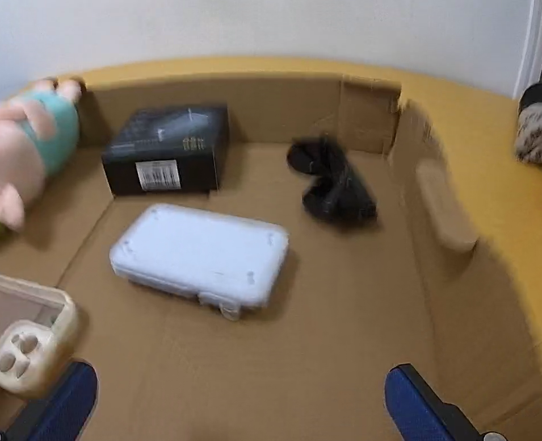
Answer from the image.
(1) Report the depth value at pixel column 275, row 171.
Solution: 32.2cm
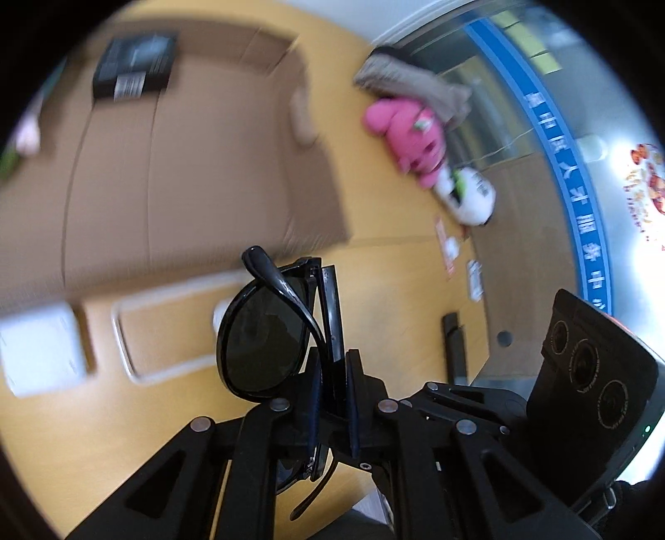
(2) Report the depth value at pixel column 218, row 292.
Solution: 23.6cm
